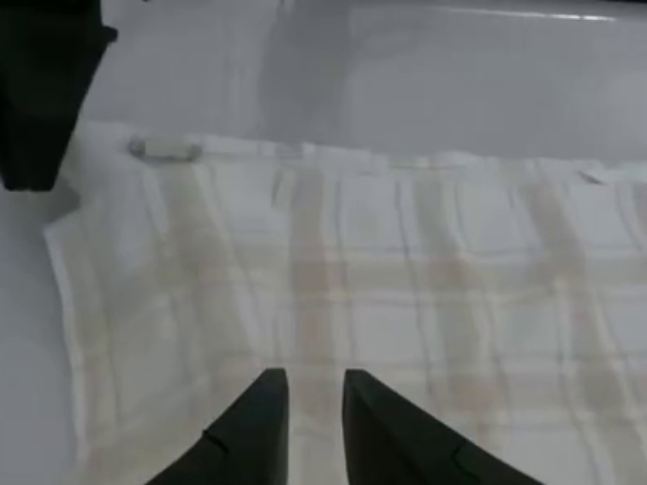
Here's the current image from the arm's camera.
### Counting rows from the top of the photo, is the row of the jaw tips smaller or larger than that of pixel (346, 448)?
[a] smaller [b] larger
[a] smaller

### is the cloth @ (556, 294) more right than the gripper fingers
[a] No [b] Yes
[b] Yes

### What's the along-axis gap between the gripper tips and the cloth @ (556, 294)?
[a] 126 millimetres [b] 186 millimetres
[b] 186 millimetres

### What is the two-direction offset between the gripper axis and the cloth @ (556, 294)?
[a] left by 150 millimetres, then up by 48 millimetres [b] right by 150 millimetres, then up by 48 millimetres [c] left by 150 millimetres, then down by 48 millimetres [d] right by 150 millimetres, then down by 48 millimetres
[d] right by 150 millimetres, then down by 48 millimetres

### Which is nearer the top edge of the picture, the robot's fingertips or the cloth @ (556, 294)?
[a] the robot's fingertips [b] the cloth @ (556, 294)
[b] the cloth @ (556, 294)

